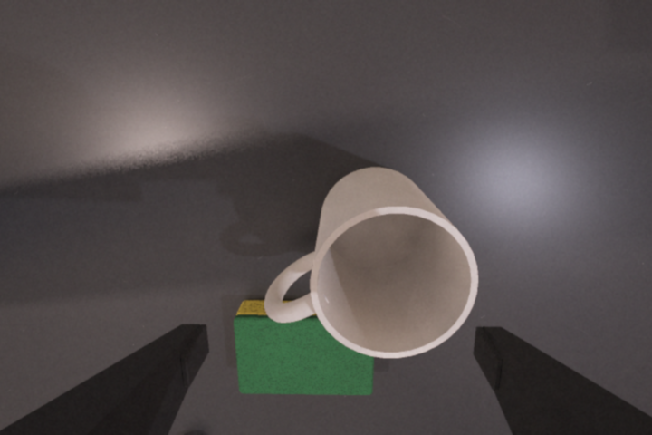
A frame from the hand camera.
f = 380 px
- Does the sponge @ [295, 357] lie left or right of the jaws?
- left
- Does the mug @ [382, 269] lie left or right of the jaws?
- right
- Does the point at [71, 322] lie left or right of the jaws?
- left
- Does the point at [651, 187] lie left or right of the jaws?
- right
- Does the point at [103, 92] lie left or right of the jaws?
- left
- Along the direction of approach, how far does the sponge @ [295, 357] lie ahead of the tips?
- 105 mm
